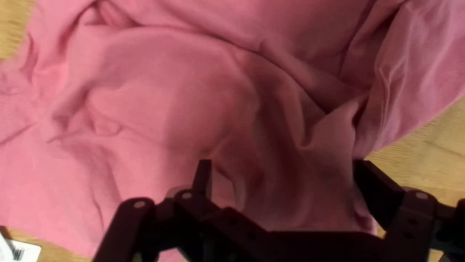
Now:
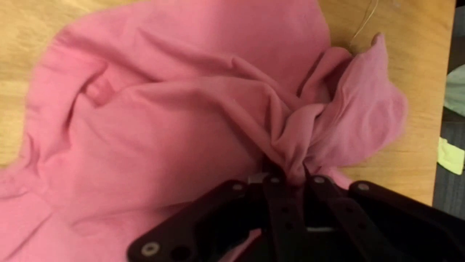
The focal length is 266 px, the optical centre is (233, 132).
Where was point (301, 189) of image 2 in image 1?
on the gripper
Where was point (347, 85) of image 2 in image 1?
moved
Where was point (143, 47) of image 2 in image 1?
out of view
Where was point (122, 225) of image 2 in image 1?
[174, 39]
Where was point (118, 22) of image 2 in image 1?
out of view
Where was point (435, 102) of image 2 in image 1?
out of view
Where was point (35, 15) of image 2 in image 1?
out of view
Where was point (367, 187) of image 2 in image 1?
on the gripper
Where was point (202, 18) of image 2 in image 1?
out of view
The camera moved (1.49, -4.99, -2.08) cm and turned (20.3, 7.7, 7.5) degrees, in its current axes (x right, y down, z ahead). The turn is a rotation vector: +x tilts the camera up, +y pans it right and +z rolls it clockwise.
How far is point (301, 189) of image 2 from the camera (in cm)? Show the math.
Same point in image 1: it moves with the camera, so can't triangulate
Depth ≈ 13.8 cm
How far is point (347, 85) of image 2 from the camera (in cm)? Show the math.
Same point in image 1: it moved, so can't triangulate
Depth ≈ 16.4 cm
